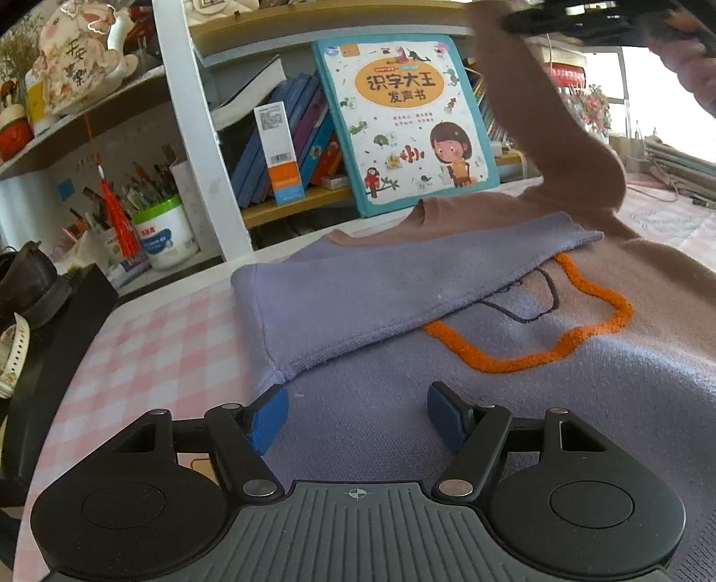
- How do the spot at pixel (140, 121) and the desk near (147, 340) compare, which is closer to the camera? Not visible? Then just say 'n/a'.
- The desk near (147, 340) is closest.
- At what distance from the camera does the shelf near (197, 134) appear? A rough figure will do. Not visible? Then just say 'n/a'.
- About 34 centimeters from the camera.
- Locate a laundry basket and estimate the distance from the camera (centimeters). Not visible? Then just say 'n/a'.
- n/a
